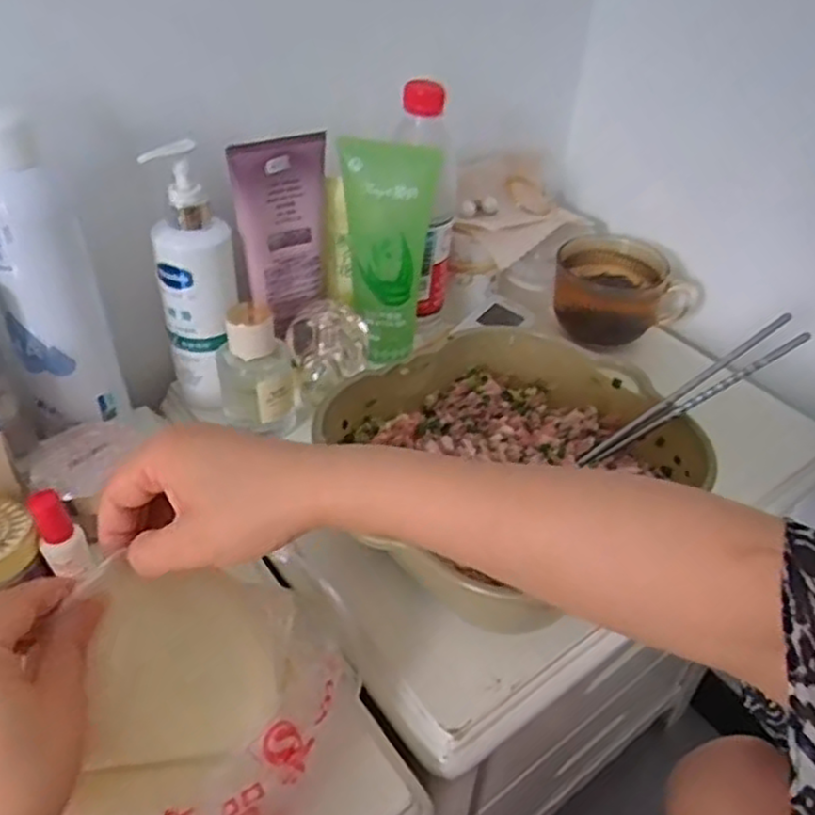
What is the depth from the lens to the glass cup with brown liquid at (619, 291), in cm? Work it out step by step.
Edges: (553, 293), (702, 293)
Real span parallel to the image plane ≈ 14.3 cm
Span in the image = 702 - 553 = 149 px
Focal length ≈ 720 px
Depth = focal length · real span / span in the image = 720 · 14.3 / 149 = 69.1 cm
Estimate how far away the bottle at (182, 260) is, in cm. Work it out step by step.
Edges: (176, 141), (218, 414)
Real span parallel to the image plane ≈ 19.9 cm
Span in the image = √((218 - 176)² + (414 - 141)²) = 276 px
Depth = focal length · real span / span in the image = 720 · 19.9 / 276 = 51.9 cm
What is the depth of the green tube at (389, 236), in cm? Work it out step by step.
Edges: (388, 140), (388, 364)
Real span parallel to the image plane ≈ 17.3 cm
Span in the image = 364 - 140 = 224 px
Depth = focal length · real span / span in the image = 720 · 17.3 / 224 = 55.6 cm
